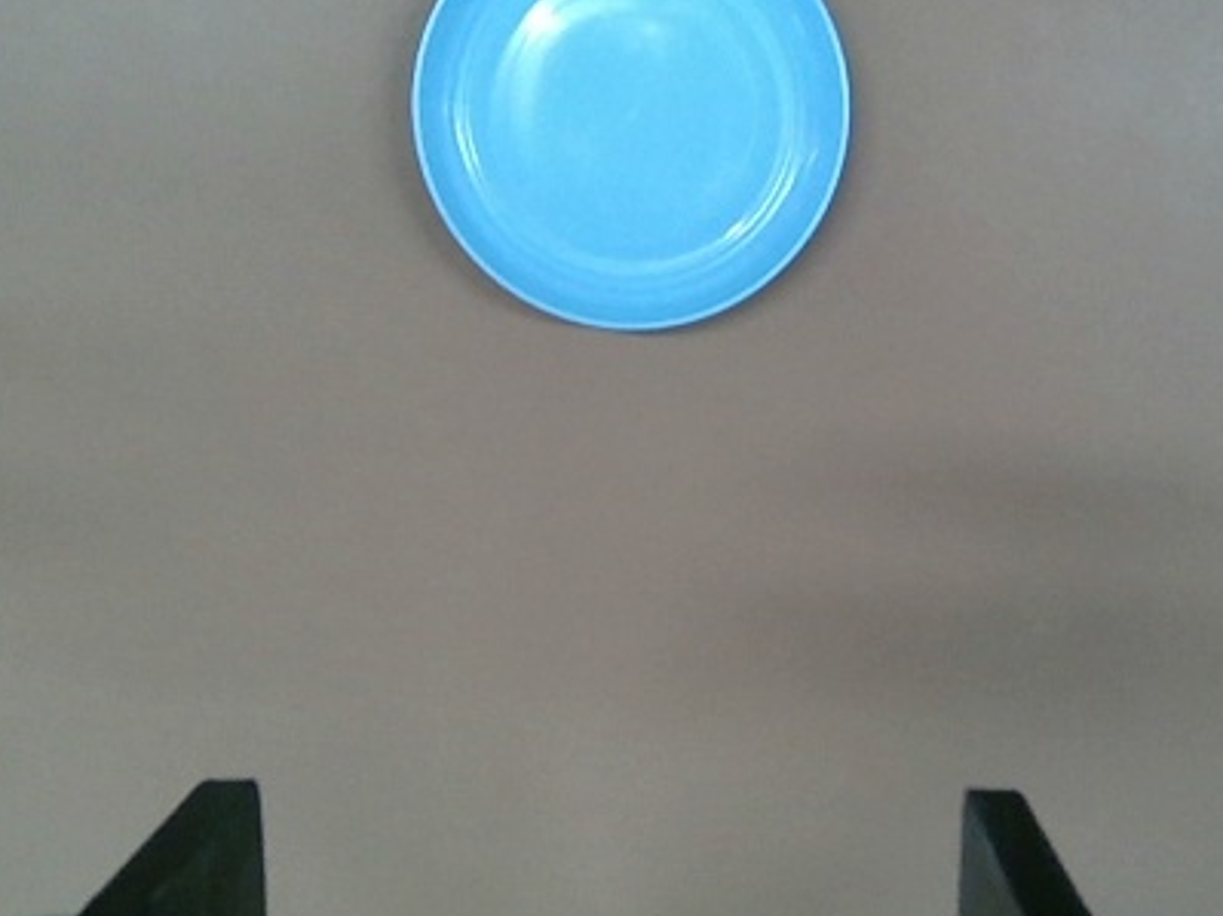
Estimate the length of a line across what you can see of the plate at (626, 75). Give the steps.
Real span ≈ 19.9 cm
Edges: (415, 107), (847, 107)
Span in the image = 847 − 415 = 432 px
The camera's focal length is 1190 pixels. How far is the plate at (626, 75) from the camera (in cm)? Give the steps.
Depth = focal length × real span / span in the image = 1190 × 19.9 / 432 = 54.8 cm
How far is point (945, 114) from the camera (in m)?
0.573
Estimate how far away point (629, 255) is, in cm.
57.2
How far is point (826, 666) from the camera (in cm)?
63.0
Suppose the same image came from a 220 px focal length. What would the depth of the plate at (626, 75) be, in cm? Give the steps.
Depth = focal length × real span / span in the image = 220 × 19.9 / 432 = 10.1 cm
